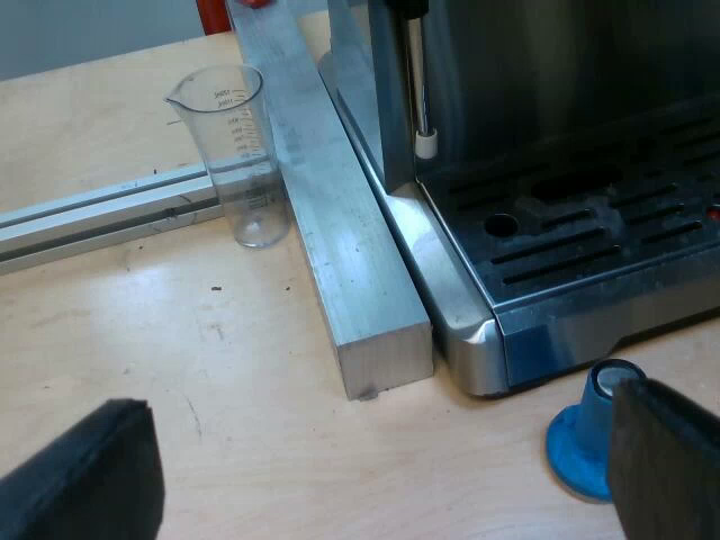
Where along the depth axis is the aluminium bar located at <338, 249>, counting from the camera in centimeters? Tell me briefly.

Roughly 39.4 cm.

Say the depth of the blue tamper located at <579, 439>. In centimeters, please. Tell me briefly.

Looks like 32.9 cm.

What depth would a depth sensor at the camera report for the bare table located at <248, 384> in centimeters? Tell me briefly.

39.9 cm from the camera.

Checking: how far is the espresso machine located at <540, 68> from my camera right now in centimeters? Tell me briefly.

About 39.3 cm from the camera.

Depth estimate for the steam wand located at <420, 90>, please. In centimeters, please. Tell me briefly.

Around 37.0 cm.

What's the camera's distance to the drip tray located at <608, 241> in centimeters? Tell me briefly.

Somewhere near 36.9 cm.

